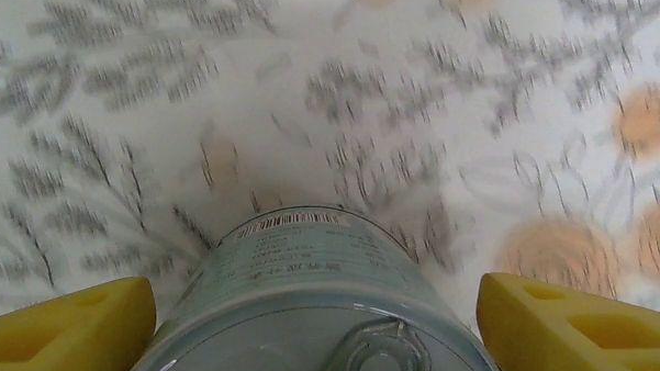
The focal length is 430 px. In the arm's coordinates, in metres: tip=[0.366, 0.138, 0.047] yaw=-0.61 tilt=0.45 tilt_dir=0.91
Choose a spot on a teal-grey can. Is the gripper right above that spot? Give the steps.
Teal-grey can: pixel (309, 267)
Where the gripper would land: (317, 296)
Offset right in the picture ≈ -0.002 m
Offset up in the picture ≈ 0.013 m
Picture right, in the arm's axes = (cos(yaw), sin(yaw)) = (cos(-0.61), sin(-0.61)) = (0.820, -0.573)
Picture up, in the arm's axes = (-sin(yaw), cos(yaw)) = (0.573, 0.820)
Move = offset right * picture right + offset up * picture up = -0.002 * (0.820, -0.573) + 0.013 * (0.573, 0.820) = (0.006, 0.012) m
Target = tip + move = (0.366, 0.138) + (0.006, 0.012) = (0.372, 0.150) m
Distance to move = sqrt(0.006^2 + 0.012^2) = 0.013 m
Lined up (within 0.02 m)? 0.013 < 0.02, so yes
